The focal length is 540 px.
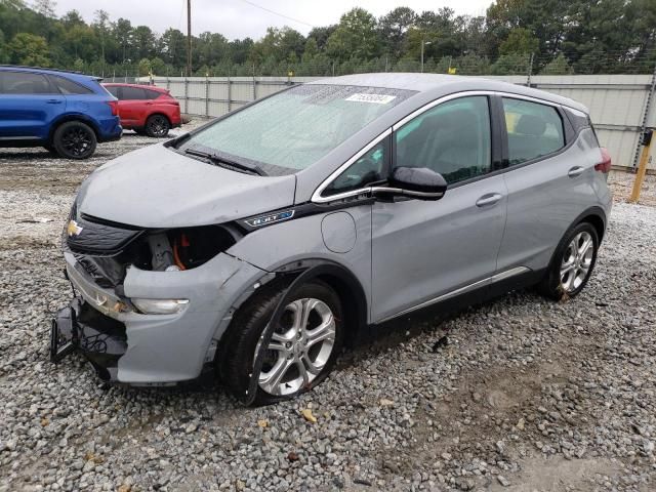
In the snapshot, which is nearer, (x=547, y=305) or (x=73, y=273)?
(x=73, y=273)

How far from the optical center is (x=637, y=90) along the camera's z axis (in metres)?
12.2

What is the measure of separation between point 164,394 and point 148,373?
42 centimetres

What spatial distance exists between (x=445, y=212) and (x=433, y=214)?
0.35 feet

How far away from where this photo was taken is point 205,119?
25.2 meters

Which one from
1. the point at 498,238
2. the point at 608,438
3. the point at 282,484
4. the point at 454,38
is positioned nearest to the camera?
the point at 282,484

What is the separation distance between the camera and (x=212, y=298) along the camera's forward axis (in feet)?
7.77

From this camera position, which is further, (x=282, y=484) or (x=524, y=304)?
(x=524, y=304)

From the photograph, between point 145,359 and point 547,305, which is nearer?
point 145,359

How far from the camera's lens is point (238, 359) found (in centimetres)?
250

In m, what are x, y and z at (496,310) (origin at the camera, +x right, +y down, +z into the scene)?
(1.29, 0.49, 4.14)

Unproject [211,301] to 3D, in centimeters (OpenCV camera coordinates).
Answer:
(-51, 24, 237)

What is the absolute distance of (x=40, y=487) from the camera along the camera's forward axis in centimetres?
219

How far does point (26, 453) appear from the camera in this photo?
2.37 m

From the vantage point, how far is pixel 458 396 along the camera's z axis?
301cm

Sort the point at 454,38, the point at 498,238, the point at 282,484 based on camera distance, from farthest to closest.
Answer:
1. the point at 454,38
2. the point at 498,238
3. the point at 282,484

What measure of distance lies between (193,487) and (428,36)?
223 ft

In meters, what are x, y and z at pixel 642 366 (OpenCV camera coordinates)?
(2.01, 0.77, 3.45)

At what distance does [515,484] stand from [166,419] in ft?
5.38

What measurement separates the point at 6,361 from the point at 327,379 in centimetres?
180

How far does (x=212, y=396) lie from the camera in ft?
9.24

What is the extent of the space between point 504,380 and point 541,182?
1.39 meters

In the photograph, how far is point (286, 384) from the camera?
280 centimetres
